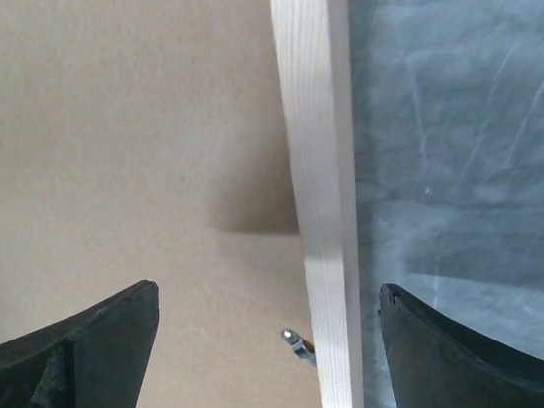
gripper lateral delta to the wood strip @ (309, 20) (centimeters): 1 to the right
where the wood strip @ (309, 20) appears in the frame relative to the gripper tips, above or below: above
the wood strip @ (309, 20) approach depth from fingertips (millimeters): 24
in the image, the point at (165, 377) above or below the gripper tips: below
